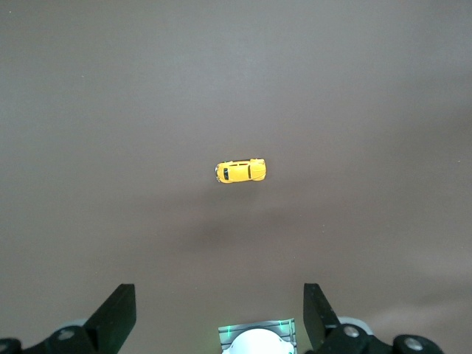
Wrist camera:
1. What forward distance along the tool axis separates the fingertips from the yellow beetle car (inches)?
17.4
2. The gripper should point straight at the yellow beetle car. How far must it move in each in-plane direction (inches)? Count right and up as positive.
0.6, 1.8
